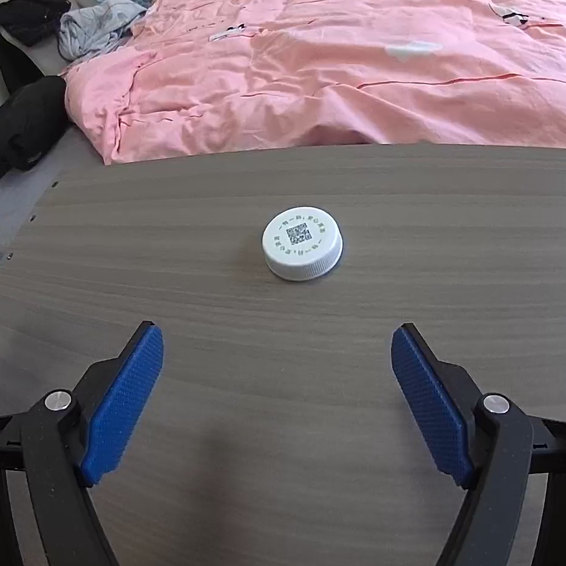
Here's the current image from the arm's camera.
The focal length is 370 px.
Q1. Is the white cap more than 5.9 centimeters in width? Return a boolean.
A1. false

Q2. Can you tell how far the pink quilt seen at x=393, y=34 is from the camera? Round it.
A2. Depth: 50 centimeters.

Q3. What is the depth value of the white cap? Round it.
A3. That's 18 centimeters.

